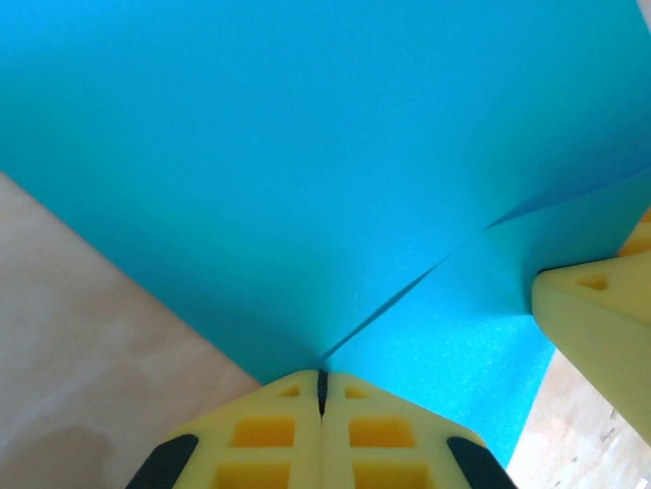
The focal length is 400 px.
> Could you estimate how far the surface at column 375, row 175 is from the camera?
Approx. 0.090 m.
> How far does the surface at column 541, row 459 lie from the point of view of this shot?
Approx. 0.151 m.
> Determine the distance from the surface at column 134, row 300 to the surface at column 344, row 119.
Approx. 0.054 m.
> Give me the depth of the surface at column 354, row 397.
Approx. 0.079 m.
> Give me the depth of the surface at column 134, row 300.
Approx. 0.072 m.
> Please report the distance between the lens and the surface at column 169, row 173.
Approx. 0.070 m.
